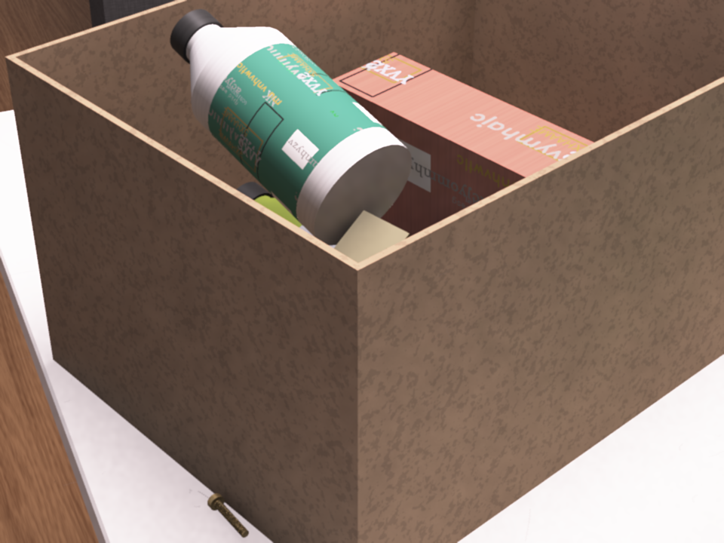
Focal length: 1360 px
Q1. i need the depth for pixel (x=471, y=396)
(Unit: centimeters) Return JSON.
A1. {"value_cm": 71.4}

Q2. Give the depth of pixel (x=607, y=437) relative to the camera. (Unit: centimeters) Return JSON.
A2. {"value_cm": 84.5}

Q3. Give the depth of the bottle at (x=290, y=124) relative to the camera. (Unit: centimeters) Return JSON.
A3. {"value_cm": 72.1}

